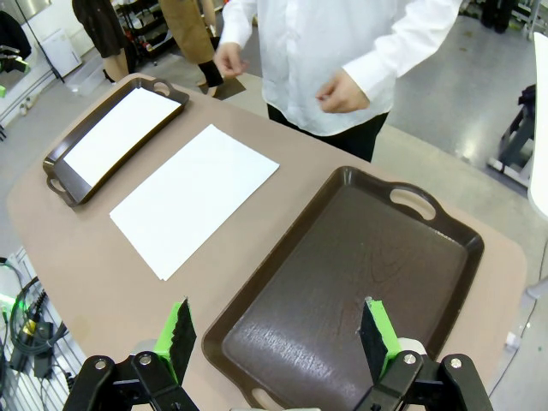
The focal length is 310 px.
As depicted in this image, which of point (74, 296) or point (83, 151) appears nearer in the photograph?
point (74, 296)

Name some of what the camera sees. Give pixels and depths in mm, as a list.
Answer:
- empty tray (342, 292): 436 mm

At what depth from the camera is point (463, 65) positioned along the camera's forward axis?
1817 mm

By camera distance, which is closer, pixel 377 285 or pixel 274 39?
pixel 377 285

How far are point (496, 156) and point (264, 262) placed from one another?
1.627 meters

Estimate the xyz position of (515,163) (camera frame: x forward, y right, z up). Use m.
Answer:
(1.290, 1.325, 0.275)

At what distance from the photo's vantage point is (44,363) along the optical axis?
50.2 centimetres

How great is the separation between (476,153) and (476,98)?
522 mm

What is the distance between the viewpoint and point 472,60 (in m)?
1.837

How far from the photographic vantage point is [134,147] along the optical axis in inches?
27.47

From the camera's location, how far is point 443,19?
0.371m

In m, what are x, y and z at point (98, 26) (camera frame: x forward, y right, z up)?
(1.707, -1.218, 1.353)

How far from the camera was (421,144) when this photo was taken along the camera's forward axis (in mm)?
1565

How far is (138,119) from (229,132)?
26.9 cm

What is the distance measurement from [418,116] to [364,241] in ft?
5.087

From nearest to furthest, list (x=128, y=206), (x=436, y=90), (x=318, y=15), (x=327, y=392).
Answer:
(x=327, y=392), (x=318, y=15), (x=128, y=206), (x=436, y=90)

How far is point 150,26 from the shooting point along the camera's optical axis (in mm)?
2305

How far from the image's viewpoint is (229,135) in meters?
0.676
